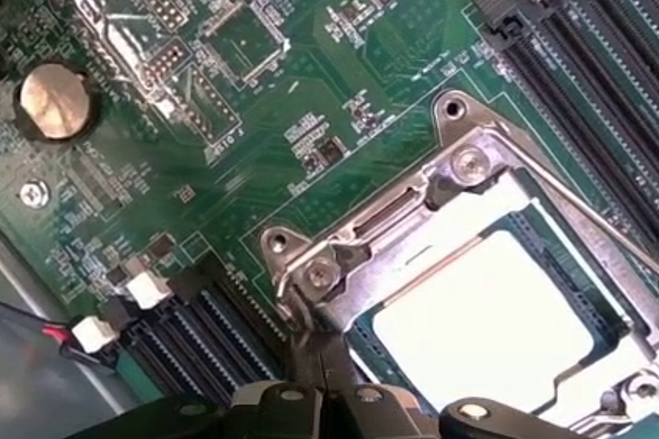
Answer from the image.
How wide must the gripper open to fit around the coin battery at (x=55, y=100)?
Approximately 0.9 in.
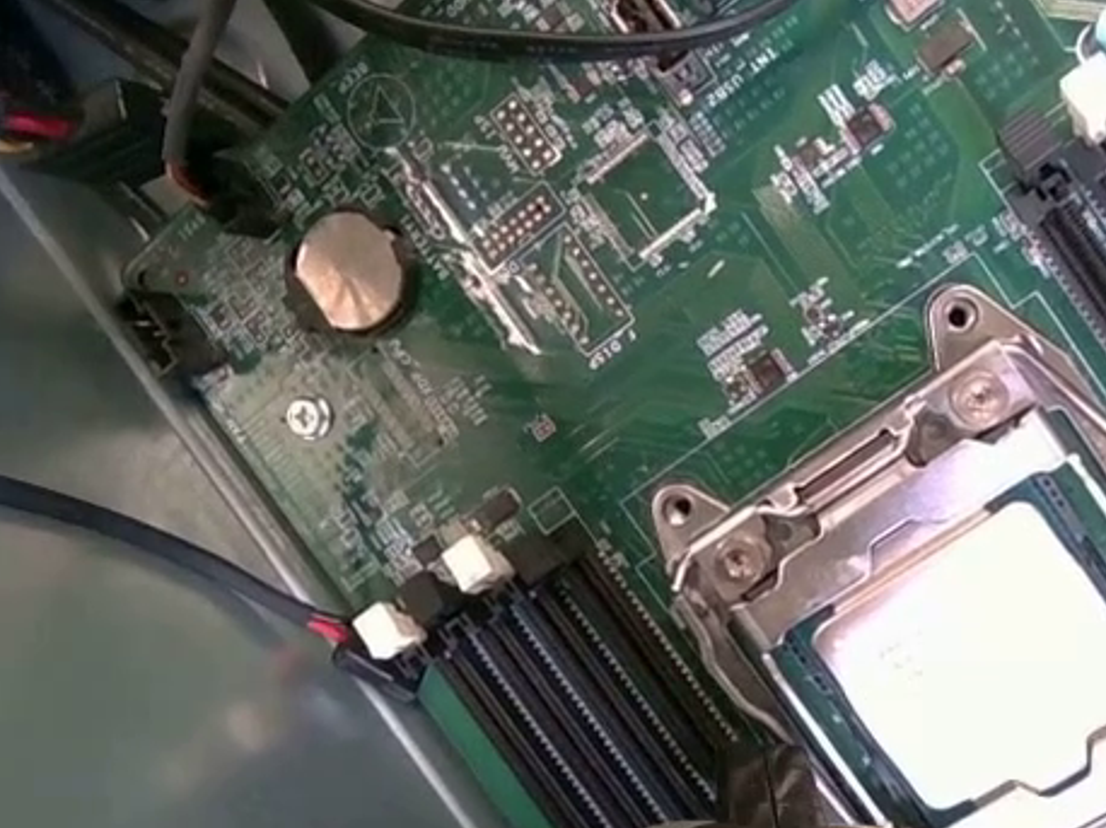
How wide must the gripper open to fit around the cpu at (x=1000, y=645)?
Approximately 1.7 in.
